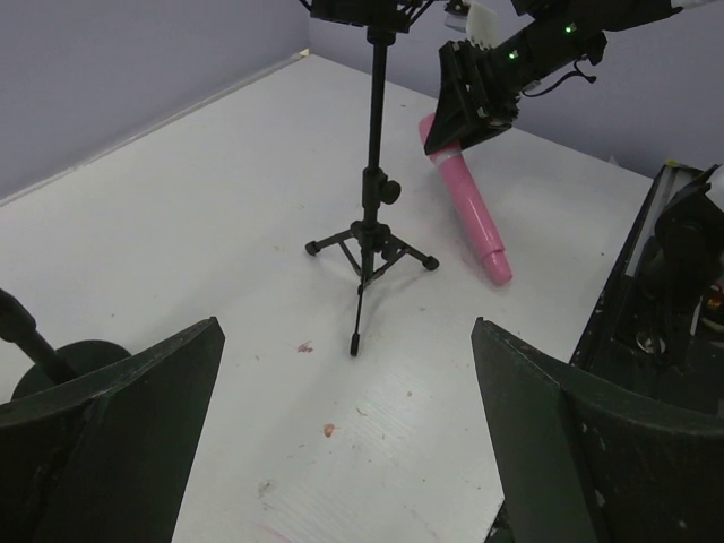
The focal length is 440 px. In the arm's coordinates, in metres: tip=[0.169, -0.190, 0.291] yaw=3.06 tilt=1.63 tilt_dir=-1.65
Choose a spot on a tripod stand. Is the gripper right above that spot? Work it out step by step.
Tripod stand: pixel (376, 238)
Where the gripper would land: (344, 536)
Offset right in the image ≈ 0.024 m
Offset up in the image ≈ 0.246 m
Image right, in the arm's axes = (cos(yaw), sin(yaw)) = (cos(3.06), sin(3.06)) = (-0.997, 0.082)
Image up, in the arm's axes = (-sin(yaw), cos(yaw)) = (-0.082, -0.997)
Move = offset right * image right + offset up * image up = 0.024 * (-0.997, 0.082) + 0.246 * (-0.082, -0.997) = (-0.044, -0.243) m
Target = tip + move = (0.169, -0.190) + (-0.044, -0.243) = (0.125, -0.433) m
Length of the move = sqrt((-0.044)^2 + (-0.243)^2) = 0.247 m
Lined up (within 0.02 m)? 0.247 >= 0.02, so no
